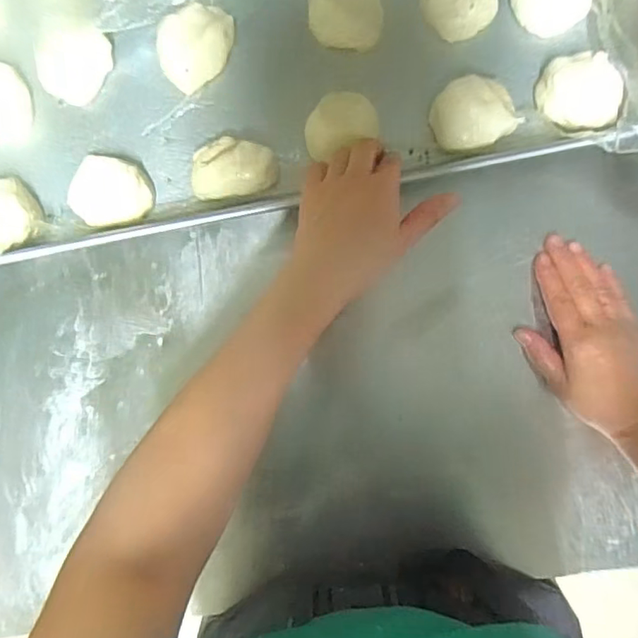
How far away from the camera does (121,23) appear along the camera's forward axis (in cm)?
44.9

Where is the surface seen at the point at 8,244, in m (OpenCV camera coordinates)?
(-0.260, -0.062, 0.440)

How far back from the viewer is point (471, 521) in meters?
0.482

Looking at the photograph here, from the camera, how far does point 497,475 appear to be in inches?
19.15

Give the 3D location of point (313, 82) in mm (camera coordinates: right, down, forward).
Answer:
(-5, -209, 478)

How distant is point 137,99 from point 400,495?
42.6 centimetres

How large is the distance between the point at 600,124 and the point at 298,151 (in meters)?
0.253

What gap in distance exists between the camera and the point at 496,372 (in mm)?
488

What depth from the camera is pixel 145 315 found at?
488mm

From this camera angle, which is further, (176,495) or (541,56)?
(541,56)

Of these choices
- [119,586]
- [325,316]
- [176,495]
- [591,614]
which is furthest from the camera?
[591,614]

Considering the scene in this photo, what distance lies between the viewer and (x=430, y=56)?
0.475 metres

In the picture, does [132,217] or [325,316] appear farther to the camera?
[132,217]

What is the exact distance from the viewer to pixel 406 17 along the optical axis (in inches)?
18.40

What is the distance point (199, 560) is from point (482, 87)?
0.412m

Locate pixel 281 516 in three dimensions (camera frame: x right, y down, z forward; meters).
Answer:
(-0.035, 0.186, 0.500)

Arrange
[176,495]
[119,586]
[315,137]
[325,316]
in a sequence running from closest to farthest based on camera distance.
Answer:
[119,586] < [176,495] < [325,316] < [315,137]

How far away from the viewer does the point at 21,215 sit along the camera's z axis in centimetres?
45.1

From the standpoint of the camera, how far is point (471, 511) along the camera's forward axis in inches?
19.03

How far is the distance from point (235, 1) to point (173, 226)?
0.199 metres

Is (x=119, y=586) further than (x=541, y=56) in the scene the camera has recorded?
No

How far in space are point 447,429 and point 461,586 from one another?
130 millimetres

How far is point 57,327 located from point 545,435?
1.495 feet
